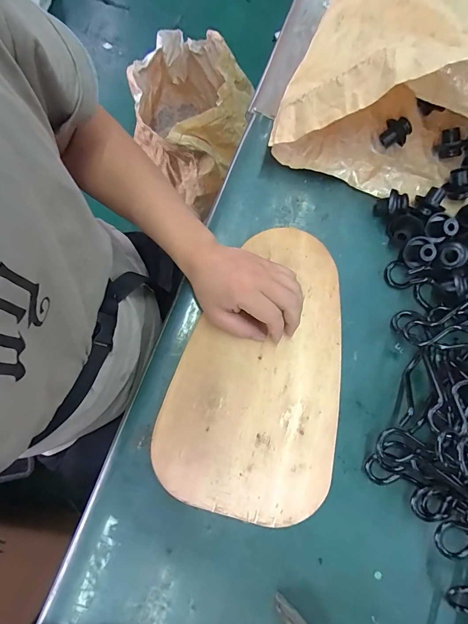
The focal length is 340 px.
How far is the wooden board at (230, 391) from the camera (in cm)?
42.5
